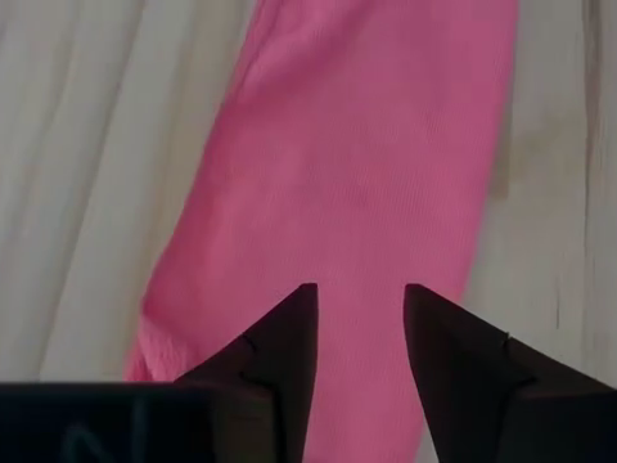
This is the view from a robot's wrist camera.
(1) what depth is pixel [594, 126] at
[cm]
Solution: I'd say 22.7 cm.
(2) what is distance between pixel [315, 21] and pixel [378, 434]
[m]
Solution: They're about 0.211 m apart.
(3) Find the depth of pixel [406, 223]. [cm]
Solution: It's about 20.7 cm away.
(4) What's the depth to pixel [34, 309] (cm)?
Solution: About 18.6 cm.
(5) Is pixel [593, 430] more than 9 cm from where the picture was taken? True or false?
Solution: false
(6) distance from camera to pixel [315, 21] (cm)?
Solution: Roughly 22.4 cm.
